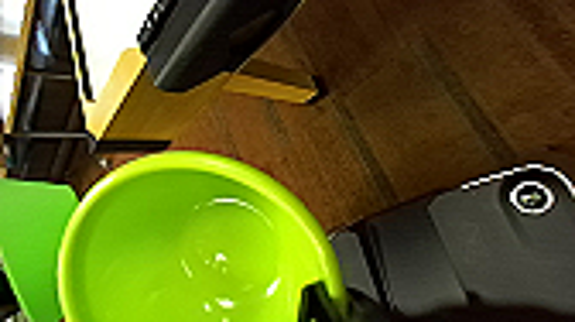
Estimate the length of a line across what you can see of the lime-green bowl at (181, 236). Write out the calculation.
True span ≈ 12.4 cm
Opposite edges: (66, 236), (323, 236)
Span in pixels = 323 - 66 = 257 px
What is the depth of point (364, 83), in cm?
104.5
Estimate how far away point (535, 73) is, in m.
0.744
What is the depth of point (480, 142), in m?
0.826
